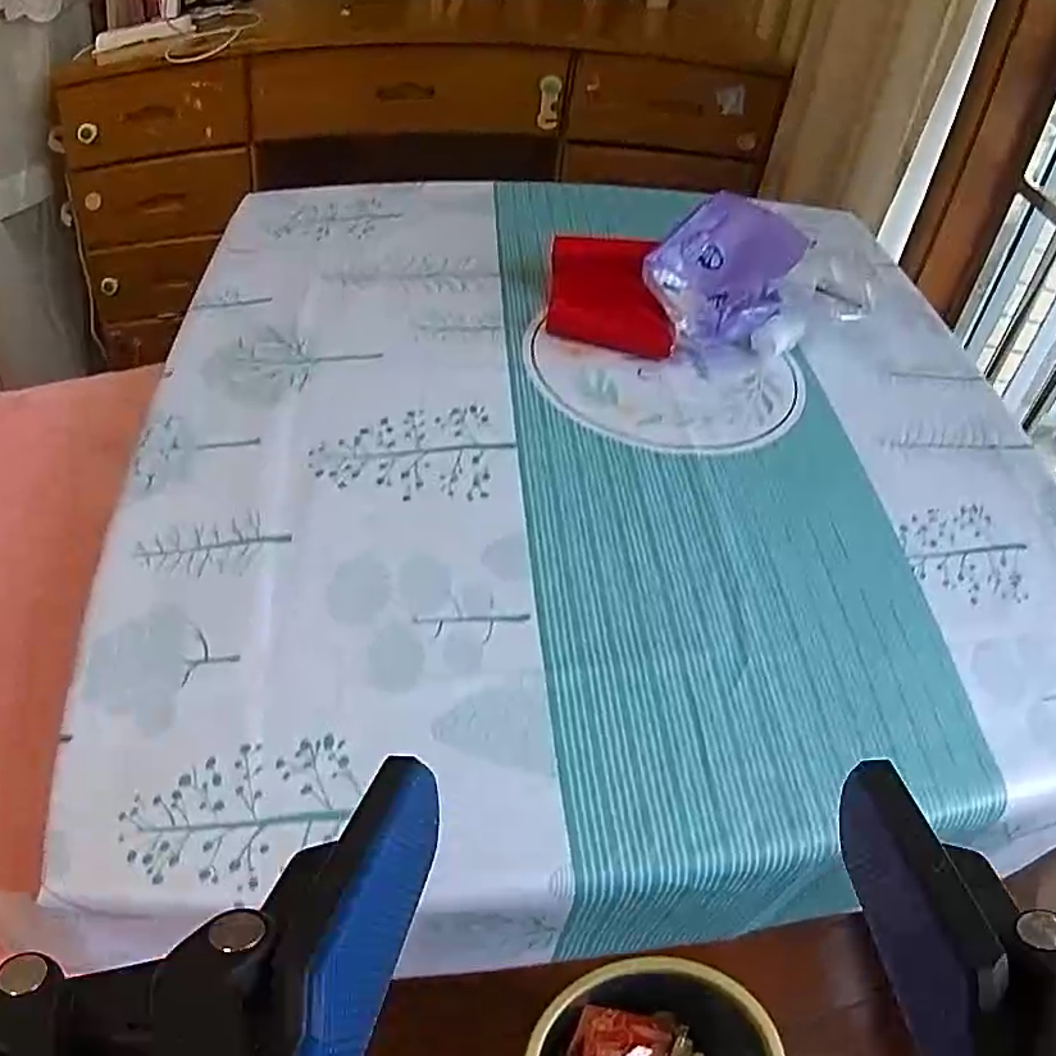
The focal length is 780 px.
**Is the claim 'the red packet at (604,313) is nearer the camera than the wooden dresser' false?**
no

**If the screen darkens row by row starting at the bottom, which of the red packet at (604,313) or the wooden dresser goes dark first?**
the red packet

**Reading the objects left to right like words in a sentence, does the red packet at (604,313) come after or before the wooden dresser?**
after

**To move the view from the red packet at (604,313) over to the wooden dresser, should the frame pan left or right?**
left

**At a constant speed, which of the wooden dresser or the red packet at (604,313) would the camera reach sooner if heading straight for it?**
the red packet

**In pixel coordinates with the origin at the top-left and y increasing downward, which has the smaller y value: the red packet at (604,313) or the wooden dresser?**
the wooden dresser

